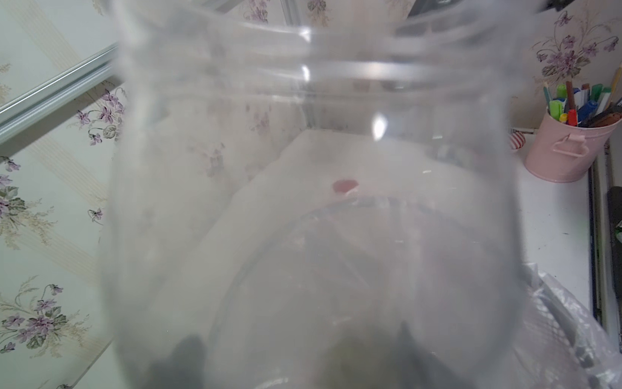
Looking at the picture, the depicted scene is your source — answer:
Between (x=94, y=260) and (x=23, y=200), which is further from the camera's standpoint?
(x=94, y=260)

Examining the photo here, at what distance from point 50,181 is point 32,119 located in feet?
0.324

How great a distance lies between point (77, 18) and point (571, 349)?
67.6cm

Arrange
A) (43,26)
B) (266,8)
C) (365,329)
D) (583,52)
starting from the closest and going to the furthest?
(365,329), (43,26), (583,52), (266,8)

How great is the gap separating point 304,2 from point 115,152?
648 millimetres

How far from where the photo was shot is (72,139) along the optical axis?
421 mm

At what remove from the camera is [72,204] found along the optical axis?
0.435 m

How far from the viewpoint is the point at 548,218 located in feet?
1.490

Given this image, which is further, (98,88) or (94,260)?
(94,260)

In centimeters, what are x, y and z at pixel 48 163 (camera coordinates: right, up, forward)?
(-43.3, 4.8, 40.1)

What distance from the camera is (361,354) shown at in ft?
0.254

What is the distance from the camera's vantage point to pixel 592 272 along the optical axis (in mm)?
390

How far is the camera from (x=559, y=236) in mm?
432

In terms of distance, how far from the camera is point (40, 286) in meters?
0.416

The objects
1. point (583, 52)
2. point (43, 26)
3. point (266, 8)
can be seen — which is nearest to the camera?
point (43, 26)

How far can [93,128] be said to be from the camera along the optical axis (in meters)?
0.442

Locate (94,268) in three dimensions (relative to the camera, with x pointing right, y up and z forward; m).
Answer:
(-0.425, -0.135, 0.479)

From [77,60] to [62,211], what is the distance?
24.2cm

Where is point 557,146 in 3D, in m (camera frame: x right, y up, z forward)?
(0.422, 0.077, 0.454)

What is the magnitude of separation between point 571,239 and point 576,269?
5.1 centimetres

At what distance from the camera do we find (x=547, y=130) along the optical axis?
458 millimetres

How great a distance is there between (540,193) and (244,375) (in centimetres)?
60.7

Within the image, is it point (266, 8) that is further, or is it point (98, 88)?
point (266, 8)
